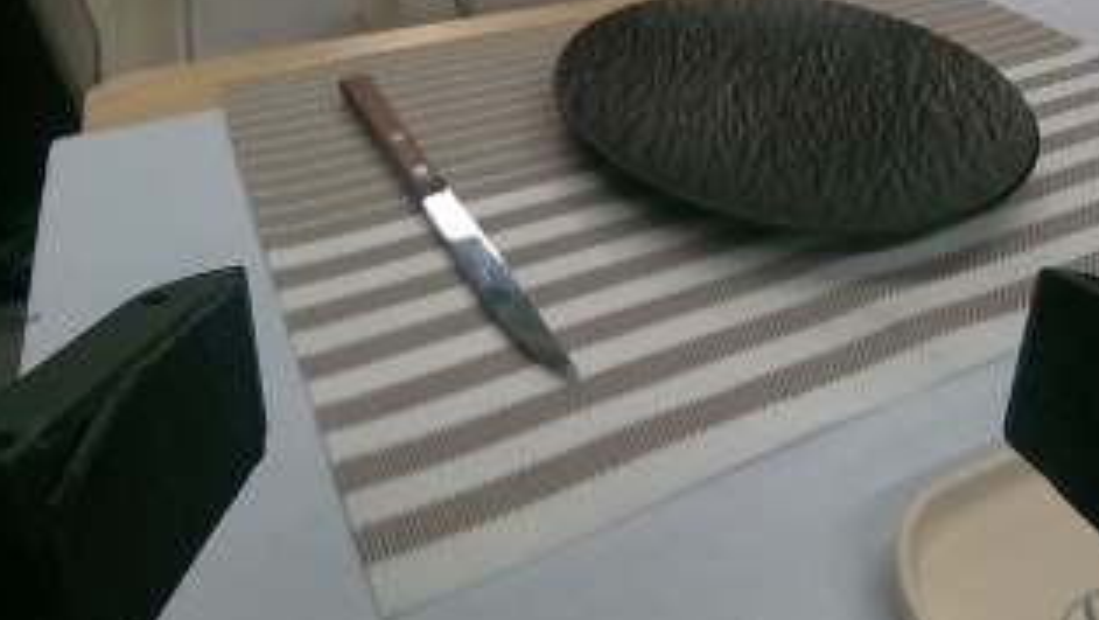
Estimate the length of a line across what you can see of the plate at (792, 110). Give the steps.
Actual size ≈ 20.2 cm
Edge pixels: (559, 64), (1033, 158)
Apparent size = √((1033 − 559)² + (158 − 64)²) = 483 px
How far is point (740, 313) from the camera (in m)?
0.265
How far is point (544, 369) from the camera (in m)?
0.244
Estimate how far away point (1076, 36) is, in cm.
44.4
